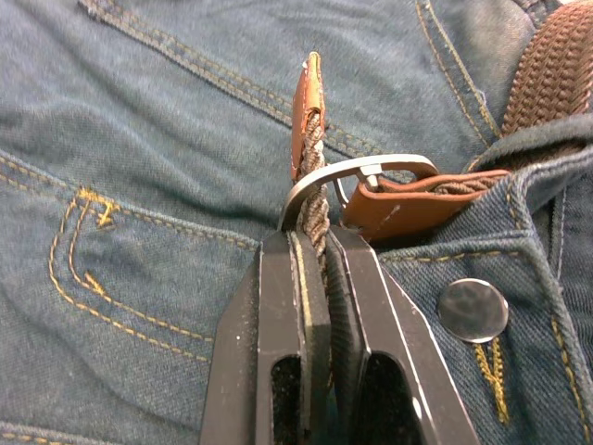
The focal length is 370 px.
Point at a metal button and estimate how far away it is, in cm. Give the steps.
Location: (473, 308)
Edge pixels: (460, 337), (487, 282)
Span in pixels = √((487 - 460)² + (337 - 282)²) = 61 px
Physical span ≈ 1.4 cm
Depth = focal length · physical span / span in pixels = 370 · 1.4 / 61 = 8.5 cm
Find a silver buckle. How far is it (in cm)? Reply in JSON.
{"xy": [367, 167], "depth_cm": 8.6}
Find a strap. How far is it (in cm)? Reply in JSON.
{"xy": [552, 83], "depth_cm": 14.8}
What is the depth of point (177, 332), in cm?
11.4
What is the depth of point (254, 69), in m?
0.17
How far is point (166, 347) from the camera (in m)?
0.11
